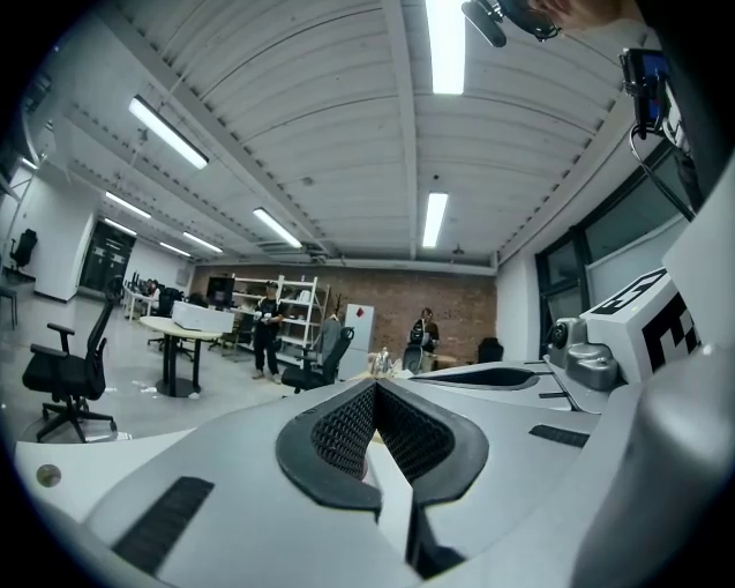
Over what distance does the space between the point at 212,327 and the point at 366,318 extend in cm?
240.2

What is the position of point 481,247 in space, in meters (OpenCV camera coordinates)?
(2.270, -0.921, 3.038)

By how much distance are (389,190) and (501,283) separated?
293.1 cm

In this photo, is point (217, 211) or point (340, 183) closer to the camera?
point (340, 183)

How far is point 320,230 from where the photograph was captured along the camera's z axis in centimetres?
338.3

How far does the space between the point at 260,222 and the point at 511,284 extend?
5.14 metres

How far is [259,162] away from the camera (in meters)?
1.71

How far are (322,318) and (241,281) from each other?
2.77m

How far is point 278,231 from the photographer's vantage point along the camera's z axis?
277.8cm

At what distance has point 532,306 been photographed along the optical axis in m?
2.12

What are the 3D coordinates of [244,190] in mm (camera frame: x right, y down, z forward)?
(-1986, -1654, 2225)

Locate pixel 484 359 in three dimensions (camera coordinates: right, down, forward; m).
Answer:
(2.252, 1.289, 2.892)

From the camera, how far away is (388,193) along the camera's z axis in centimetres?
214.9

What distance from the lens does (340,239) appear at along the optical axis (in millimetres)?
3568

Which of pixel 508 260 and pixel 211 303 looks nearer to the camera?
pixel 508 260

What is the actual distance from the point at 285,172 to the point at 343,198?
0.87 meters

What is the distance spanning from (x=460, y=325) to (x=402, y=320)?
125.2cm

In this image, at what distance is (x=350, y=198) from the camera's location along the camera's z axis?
235.0 centimetres

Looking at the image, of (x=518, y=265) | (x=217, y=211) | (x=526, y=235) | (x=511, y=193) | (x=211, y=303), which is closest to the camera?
(x=511, y=193)

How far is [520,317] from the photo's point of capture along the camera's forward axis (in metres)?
2.30

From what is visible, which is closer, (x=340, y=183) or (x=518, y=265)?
(x=340, y=183)

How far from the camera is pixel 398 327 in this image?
3.65 meters

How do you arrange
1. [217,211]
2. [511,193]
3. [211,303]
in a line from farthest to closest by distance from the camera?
[211,303], [217,211], [511,193]
